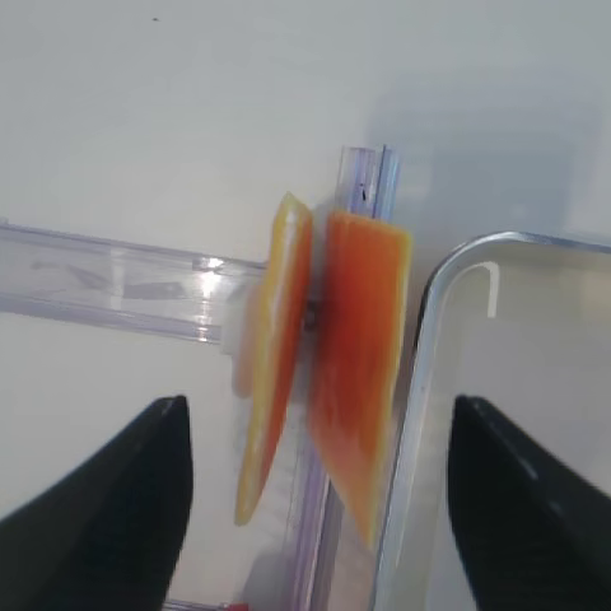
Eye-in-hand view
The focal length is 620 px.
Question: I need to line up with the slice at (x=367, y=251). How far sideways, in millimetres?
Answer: 15 mm right, more or less.

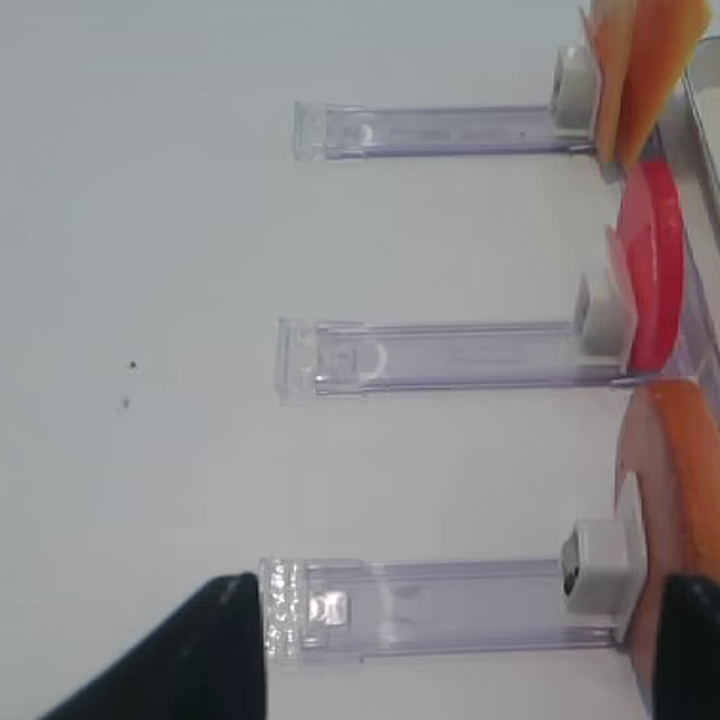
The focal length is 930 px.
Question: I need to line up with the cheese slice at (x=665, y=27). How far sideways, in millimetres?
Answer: 96 mm right, more or less.

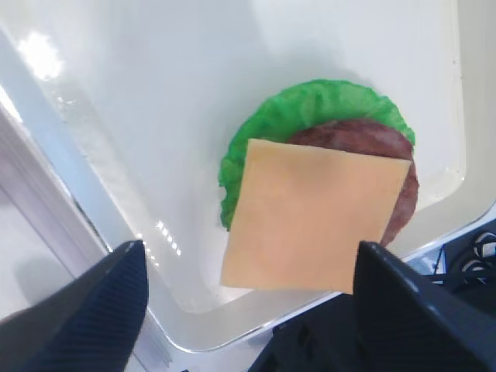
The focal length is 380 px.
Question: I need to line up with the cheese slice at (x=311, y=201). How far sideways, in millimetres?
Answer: 30 mm right, more or less.

